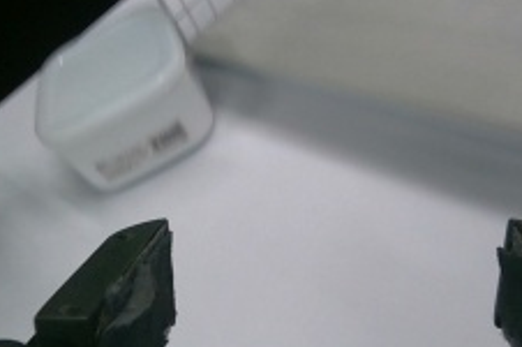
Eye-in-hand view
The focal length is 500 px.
**how wide the box is?**
4.2 inches.

**What depth would a depth sensor at the camera report for the box?**
12.6 inches.

